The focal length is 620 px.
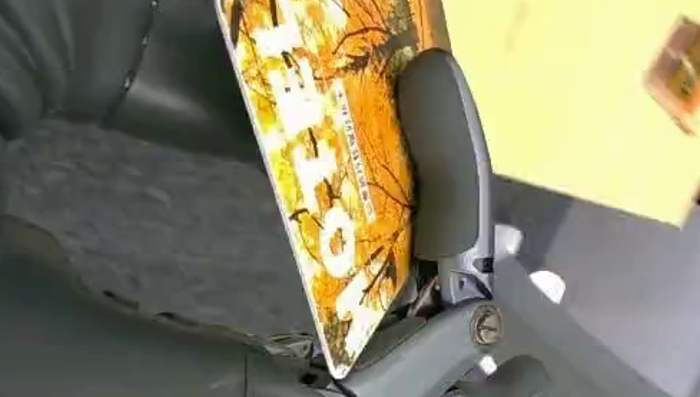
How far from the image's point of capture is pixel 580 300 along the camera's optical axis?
1976 millimetres

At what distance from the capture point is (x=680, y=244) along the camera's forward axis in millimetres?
2210

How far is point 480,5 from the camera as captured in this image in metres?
0.321

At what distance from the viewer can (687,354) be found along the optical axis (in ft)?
8.955

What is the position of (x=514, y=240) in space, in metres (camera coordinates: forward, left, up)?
(1.605, -0.439, -0.111)

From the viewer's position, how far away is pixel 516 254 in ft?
5.379

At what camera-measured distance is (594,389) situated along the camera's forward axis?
1.123 m

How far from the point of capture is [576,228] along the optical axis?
1785 mm

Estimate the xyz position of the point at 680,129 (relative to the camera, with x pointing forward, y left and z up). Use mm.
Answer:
(476, -271, 57)

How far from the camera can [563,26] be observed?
1.177ft

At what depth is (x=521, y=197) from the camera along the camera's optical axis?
1.576 metres

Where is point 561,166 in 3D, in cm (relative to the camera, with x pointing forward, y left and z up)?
(41.4, -14.7, 2.2)
